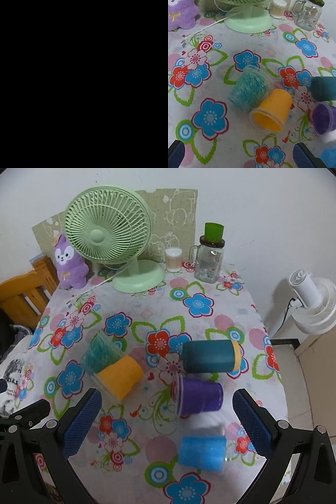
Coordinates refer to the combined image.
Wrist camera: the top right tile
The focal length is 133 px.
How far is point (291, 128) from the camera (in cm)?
28.7
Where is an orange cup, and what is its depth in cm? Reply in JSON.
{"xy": [272, 111], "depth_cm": 22.7}
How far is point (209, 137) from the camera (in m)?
0.280
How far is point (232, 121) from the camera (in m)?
0.293
